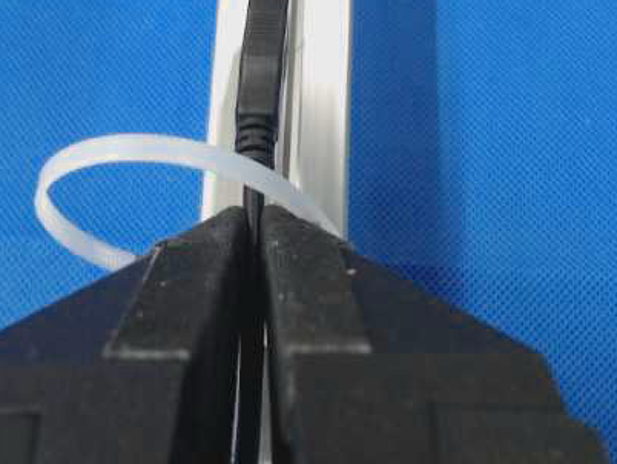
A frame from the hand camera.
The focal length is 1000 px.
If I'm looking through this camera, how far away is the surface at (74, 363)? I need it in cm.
8.0 cm.
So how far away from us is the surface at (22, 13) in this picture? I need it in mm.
241 mm.
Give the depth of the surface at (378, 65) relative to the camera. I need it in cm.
24.0 cm.
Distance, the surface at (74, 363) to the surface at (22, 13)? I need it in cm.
18.1 cm.
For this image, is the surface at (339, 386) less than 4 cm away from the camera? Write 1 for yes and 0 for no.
0
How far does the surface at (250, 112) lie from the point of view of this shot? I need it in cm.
16.2 cm.
